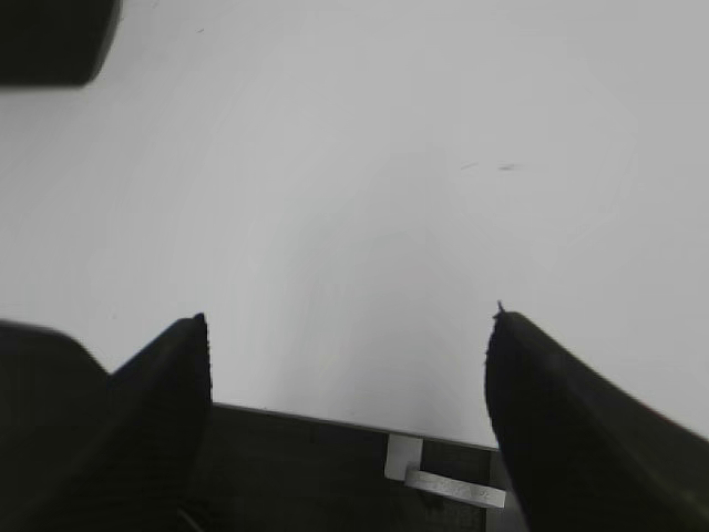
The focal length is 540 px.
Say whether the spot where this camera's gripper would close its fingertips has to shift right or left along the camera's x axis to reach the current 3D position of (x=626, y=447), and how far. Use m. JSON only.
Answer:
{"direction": "right", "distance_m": 0.036}

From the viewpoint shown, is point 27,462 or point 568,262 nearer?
point 27,462

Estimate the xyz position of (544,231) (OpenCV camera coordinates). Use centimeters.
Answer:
(11.9, -0.9, 34.5)

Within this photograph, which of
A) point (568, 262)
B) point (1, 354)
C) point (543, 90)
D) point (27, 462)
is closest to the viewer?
point (27, 462)

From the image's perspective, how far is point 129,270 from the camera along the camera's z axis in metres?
0.312

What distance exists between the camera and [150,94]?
14.17 inches

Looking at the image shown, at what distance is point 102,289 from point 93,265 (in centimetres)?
1.6

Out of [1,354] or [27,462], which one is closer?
[27,462]

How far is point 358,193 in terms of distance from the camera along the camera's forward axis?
0.344 m

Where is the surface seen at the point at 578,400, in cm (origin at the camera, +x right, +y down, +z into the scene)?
(3.4, 2.4, 8.3)

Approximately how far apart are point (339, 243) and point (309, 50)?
0.489ft

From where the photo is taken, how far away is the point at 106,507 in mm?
72

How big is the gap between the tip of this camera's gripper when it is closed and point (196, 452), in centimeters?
3.7

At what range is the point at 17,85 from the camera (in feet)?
1.162

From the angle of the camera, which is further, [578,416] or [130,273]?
[130,273]

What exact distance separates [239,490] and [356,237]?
691 mm

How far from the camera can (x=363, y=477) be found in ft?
2.936

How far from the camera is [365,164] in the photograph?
0.353 meters

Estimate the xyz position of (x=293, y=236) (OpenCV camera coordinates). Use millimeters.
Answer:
(-39, -6, 328)

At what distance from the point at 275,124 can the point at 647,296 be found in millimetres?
257

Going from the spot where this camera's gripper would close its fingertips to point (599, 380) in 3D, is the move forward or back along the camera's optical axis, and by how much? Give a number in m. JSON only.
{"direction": "back", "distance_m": 0.031}

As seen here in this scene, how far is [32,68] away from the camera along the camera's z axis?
13.20 inches

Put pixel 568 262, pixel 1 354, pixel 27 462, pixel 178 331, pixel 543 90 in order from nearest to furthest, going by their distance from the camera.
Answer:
pixel 27 462
pixel 178 331
pixel 1 354
pixel 568 262
pixel 543 90

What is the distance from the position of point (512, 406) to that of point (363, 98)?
299 mm

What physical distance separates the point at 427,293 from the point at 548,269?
7.8 centimetres

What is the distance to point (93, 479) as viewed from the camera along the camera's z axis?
6.9 cm

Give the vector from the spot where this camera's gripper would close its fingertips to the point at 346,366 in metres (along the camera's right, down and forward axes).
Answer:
(-0.005, 0.041, 0.180)
